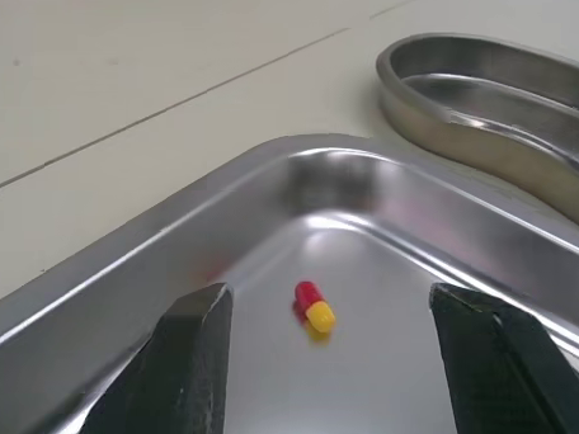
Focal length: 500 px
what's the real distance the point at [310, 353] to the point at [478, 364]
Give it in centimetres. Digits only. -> 8
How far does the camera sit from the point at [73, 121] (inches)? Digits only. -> 9
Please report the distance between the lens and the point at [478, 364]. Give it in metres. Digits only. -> 0.08
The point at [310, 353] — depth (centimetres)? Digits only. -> 15
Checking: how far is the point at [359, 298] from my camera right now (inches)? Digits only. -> 7
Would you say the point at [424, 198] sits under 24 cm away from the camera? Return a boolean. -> true
